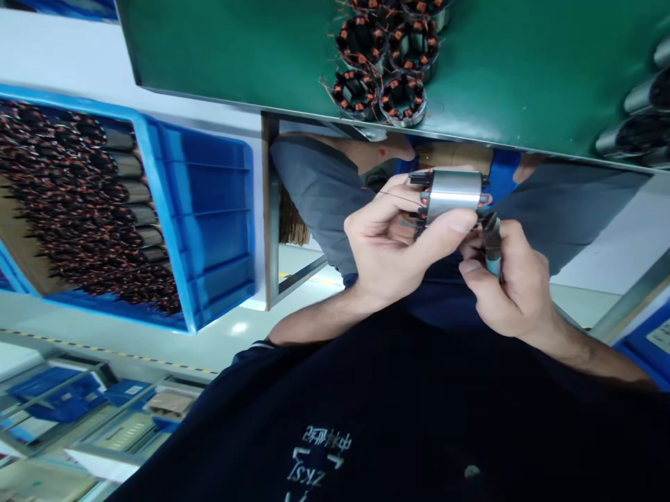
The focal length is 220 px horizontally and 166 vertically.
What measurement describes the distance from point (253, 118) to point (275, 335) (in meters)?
0.468

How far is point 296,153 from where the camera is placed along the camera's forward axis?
16.38 inches

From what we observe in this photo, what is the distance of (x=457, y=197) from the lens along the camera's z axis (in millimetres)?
105

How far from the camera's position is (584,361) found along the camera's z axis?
0.534ft

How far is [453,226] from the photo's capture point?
10.3 cm

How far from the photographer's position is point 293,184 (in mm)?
443

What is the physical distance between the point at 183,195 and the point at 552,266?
0.625 metres

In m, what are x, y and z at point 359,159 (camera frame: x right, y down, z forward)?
(0.064, -0.303, 0.552)

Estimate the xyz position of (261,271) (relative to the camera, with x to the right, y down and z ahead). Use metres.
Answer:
(-0.173, 0.069, 0.614)

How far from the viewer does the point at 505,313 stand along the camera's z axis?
0.136 metres

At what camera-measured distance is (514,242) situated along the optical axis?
0.418 feet

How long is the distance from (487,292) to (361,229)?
0.112 meters

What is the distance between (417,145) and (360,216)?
92.4 cm

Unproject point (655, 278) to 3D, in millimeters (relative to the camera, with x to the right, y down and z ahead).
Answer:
(657, 77, 294)

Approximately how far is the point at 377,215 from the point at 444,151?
93.0cm

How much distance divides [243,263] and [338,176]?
34.6 centimetres

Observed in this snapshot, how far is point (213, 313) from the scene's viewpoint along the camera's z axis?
0.562m

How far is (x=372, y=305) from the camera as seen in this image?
19.2 cm
